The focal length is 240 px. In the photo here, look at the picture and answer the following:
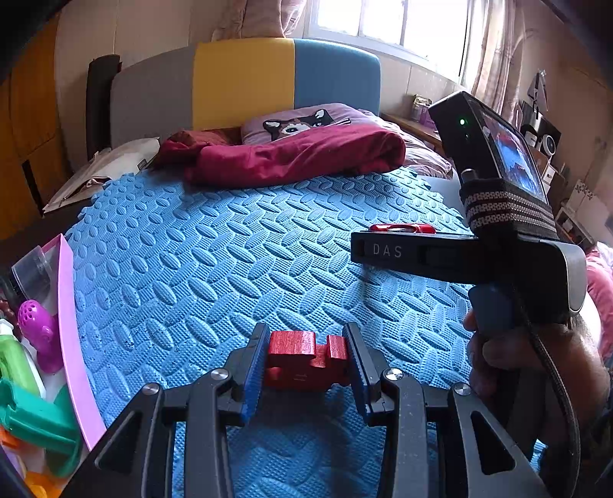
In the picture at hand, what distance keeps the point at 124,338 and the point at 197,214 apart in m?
0.147

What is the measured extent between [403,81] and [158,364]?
1.542 meters

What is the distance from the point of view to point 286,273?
17.8cm

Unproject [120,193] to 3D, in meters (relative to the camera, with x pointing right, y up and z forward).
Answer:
(-0.276, 0.111, 0.259)

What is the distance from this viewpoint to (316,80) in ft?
2.219

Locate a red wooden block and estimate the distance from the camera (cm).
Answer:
[303,358], 9.9 cm

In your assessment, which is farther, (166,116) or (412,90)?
(412,90)

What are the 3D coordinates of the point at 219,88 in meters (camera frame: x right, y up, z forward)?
(-0.304, 0.640, 0.618)

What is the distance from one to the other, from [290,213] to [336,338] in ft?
0.510

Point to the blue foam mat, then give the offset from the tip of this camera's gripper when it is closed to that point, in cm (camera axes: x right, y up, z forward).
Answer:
[192, 249], offset (-9.7, 5.0, 5.7)

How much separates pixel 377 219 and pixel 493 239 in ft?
0.588

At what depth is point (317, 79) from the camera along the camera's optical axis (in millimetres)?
675

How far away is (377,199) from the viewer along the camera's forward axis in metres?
0.282

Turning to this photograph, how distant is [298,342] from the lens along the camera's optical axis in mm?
105

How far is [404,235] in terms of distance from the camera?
0.109m

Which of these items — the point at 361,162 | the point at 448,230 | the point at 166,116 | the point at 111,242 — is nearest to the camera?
the point at 111,242

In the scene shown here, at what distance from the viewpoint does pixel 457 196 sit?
0.356 m

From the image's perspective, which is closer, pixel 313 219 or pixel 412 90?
pixel 313 219

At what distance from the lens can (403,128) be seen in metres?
0.911
